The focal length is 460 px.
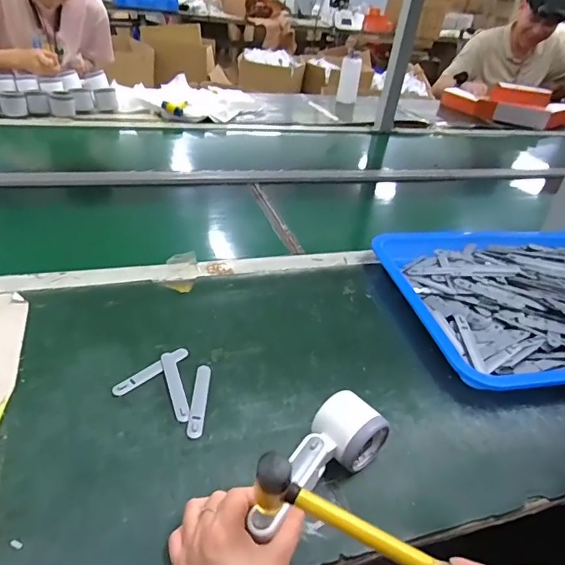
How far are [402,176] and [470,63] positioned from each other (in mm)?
1262

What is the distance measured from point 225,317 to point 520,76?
2077 mm

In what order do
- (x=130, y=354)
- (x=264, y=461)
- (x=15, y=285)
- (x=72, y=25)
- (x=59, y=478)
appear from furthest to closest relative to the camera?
1. (x=72, y=25)
2. (x=15, y=285)
3. (x=130, y=354)
4. (x=59, y=478)
5. (x=264, y=461)

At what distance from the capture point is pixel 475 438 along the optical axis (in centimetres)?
48.7

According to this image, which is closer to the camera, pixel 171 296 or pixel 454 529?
pixel 454 529

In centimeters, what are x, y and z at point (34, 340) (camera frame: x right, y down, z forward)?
(-28.5, 6.7, 52.4)

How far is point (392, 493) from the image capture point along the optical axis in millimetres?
420

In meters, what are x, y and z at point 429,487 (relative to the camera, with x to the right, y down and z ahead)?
(0.138, 0.192, 0.434)

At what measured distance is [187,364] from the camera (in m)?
0.523

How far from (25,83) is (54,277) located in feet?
3.005

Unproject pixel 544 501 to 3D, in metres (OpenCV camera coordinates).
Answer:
(0.245, 0.205, 0.435)

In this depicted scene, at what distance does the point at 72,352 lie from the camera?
516mm

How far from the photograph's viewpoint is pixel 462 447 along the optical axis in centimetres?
47.6

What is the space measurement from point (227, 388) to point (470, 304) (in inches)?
14.03

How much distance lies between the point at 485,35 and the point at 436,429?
7.088 ft

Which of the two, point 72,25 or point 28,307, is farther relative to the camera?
point 72,25

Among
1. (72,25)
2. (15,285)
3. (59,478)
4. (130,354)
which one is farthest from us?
(72,25)

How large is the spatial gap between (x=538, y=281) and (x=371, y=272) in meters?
0.240

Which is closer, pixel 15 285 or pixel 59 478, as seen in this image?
pixel 59 478

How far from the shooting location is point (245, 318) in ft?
1.965

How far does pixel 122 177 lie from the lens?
96.0 cm

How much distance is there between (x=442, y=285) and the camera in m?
0.678

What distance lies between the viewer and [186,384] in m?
0.501
